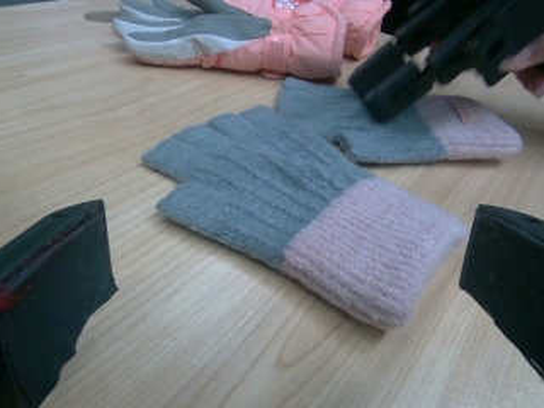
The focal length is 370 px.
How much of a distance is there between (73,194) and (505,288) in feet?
0.591

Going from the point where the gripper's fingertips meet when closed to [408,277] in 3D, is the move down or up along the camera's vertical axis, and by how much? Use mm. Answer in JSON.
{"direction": "down", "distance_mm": 20}

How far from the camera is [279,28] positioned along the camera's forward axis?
306mm

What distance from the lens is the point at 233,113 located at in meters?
0.265

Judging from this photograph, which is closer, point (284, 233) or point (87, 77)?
point (284, 233)

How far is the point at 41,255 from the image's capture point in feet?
0.208

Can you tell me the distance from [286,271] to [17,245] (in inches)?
4.21

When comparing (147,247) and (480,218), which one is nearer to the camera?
(480,218)

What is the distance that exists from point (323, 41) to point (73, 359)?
0.894 feet

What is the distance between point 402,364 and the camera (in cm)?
13.6

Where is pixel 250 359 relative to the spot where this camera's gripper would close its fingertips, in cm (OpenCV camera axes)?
(-1.1, 4.7, 1.5)

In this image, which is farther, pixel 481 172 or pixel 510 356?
pixel 481 172

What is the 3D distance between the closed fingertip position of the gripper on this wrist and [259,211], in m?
0.060

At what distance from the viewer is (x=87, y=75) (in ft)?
0.936

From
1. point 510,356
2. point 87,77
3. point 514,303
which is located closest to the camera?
point 514,303

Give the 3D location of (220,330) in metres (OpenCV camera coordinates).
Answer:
(-0.019, 0.047, 0.135)

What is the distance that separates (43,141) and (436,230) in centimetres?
21.6

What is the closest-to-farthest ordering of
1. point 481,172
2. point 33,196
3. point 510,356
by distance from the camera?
point 510,356
point 33,196
point 481,172

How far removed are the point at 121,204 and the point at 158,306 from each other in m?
0.064

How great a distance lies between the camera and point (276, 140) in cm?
22.3

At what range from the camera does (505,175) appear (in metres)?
0.247

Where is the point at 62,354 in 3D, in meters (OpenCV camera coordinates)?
(-0.041, 0.029, 0.069)

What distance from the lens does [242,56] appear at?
302 mm

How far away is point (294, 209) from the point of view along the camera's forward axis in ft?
0.574

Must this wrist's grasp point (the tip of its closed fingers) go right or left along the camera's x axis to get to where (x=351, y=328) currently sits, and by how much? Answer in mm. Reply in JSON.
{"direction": "right", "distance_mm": 27}

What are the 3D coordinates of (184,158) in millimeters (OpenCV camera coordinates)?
(-48, -25, 201)
